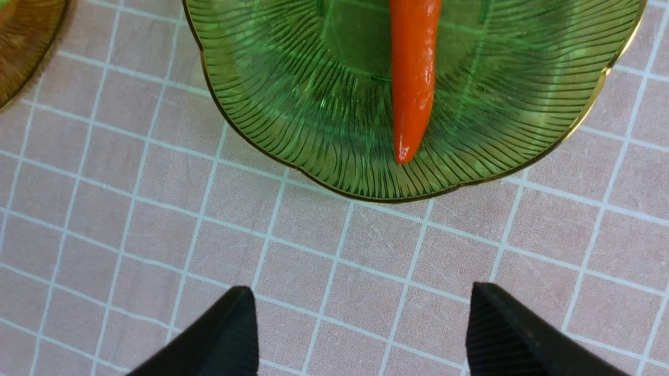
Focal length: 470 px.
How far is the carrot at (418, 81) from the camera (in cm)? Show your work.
Physical size: about 2.4 cm
Endpoints: (392, 81), (434, 81)
Apparent size = 434 - 392 = 42 px
Distance from the camera = focal length * physical size / apparent size = 470 * 2.4 / 42 = 26.9 cm
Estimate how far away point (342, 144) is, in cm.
29.7
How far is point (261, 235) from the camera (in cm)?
31.6
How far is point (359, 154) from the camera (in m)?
0.295
